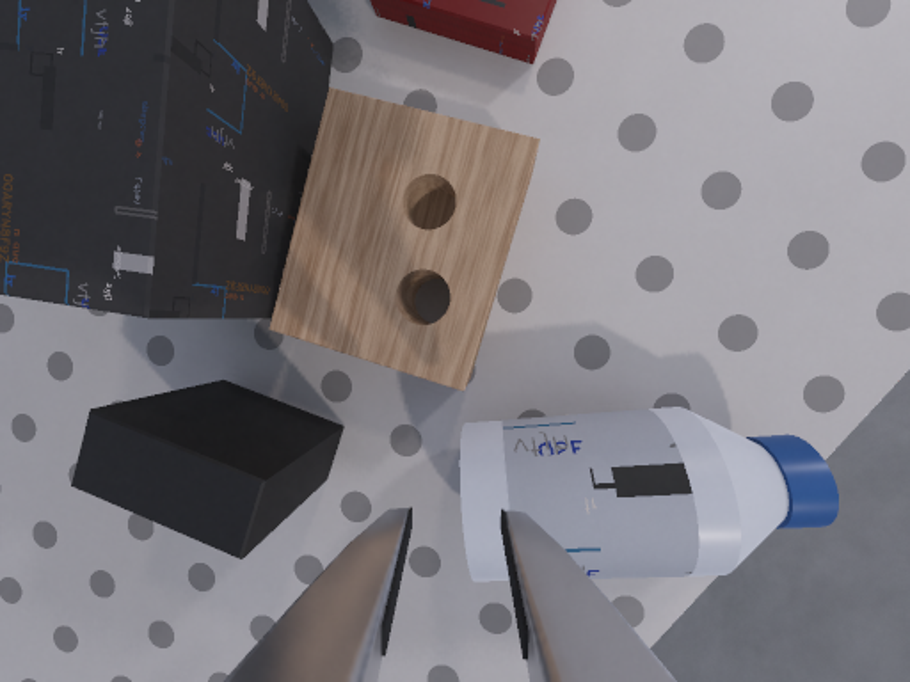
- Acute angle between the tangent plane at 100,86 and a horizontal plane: 0°
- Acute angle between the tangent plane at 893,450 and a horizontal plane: 90°
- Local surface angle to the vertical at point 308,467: 0°
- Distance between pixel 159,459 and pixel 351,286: 8.3 cm
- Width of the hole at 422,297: 2.0 cm
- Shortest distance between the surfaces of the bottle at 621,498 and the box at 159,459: 5.9 cm
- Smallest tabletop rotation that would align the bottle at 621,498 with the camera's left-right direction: 6°
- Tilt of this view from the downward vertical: 8°
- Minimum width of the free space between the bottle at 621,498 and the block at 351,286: 1.4 cm
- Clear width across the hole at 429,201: 2.0 cm
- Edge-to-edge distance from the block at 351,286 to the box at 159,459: 3.8 cm
